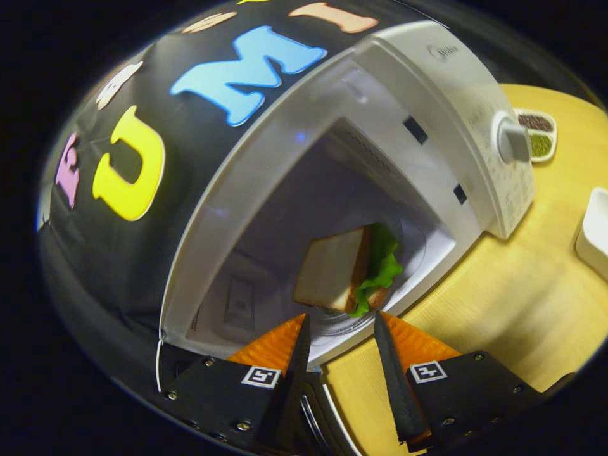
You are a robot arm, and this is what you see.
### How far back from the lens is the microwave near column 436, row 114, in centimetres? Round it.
Approx. 8 centimetres

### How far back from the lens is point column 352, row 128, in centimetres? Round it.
Approx. 10 centimetres

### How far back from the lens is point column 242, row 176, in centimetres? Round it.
Approx. 9 centimetres

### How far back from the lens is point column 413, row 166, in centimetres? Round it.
Approx. 11 centimetres

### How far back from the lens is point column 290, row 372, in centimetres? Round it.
Approx. 7 centimetres

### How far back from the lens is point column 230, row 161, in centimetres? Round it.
Approx. 9 centimetres

